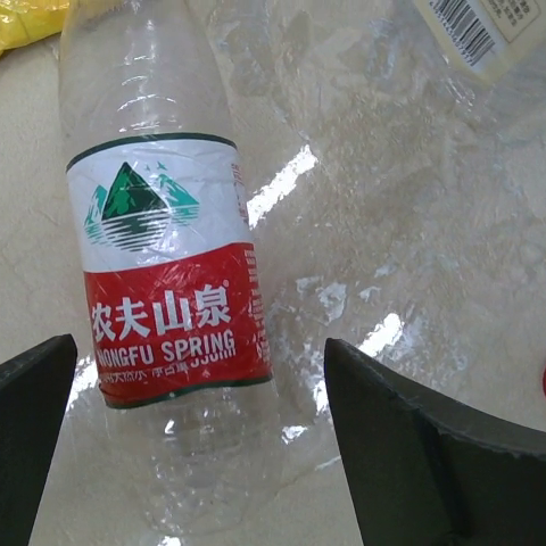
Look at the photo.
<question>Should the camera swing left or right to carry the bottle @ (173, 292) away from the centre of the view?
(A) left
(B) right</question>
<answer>B</answer>
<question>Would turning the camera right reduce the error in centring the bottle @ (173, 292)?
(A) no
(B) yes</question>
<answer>A</answer>
